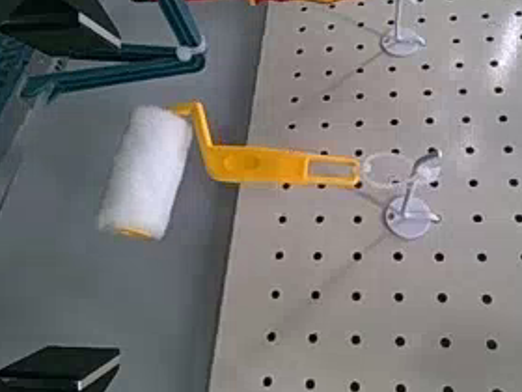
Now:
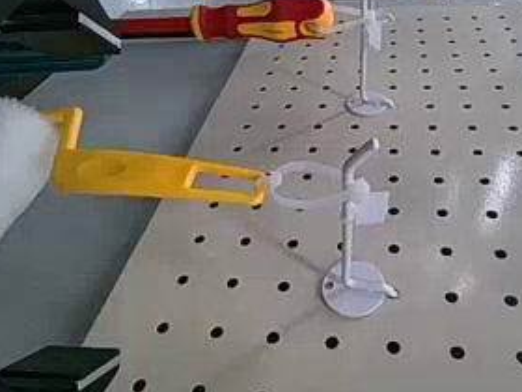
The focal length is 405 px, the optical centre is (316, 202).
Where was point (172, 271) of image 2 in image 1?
[273, 213]
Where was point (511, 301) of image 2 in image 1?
[519, 218]
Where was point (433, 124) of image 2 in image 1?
[460, 61]
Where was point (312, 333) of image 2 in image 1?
[383, 251]
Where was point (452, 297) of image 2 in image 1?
[477, 218]
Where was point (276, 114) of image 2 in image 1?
[321, 59]
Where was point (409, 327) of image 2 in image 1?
[449, 242]
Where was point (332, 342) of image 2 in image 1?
[398, 256]
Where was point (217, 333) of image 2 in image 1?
[317, 256]
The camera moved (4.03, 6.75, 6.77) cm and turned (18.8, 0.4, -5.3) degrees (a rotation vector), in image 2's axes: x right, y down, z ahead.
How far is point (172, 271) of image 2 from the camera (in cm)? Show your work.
In image 1: (273, 213)
Lens distortion: small
With the camera's turn undone = (273, 213) rotated by (-18.8, -0.4, 5.3) degrees = (260, 348)
Disparity in x = 260 − 172 = 88 px
Pixels from centre = 260 − 316 = -56 px
Depth = (focal length × move right − pixels from centre × move ahead) / disparity = (405 × 4.03 − (-56) × 6.77) / 88 = (1632.15 − (-379.12)) / 88 = 2011.27 / 88 = 22.9 cm
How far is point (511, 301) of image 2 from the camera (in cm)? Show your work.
In image 1: (519, 218)
Lens distortion: small
With the camera's turn undone = (519, 218) rotated by (-18.8, -0.4, 5.3) degrees = (522, 378)
Disparity in y = 378 − 301 = 77 px
Pixels from centre = 378 − 202 = 176 px
Depth = (focal length × move down − pixels from centre × move ahead) / disparity = (405 × 6.75 − 176 × 6.77) / 77 = (2733.75 − 1191.52) / 77 = 1542.23 / 77 = 20.0 cm
